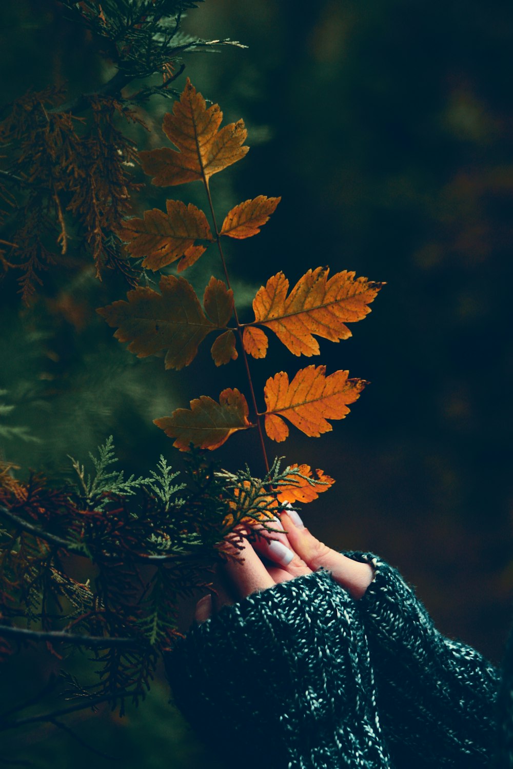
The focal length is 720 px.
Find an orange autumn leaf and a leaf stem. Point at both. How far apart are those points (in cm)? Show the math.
Orange autumn leaf: at (313, 307), depth: about 45.2 cm
Leaf stem: at (238, 324), depth: about 46.2 cm
Offset across the image: about 4.9 cm
Depth offset = 46.2 - 45.2 = 1.0 cm
Total distance = sqrt(offset across the image^2 + depth offset^2) = sqrt(4.9^2 + 1.0^2) = 5.0 cm
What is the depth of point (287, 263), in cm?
59.9
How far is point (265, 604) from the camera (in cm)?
47.3
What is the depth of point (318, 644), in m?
0.476
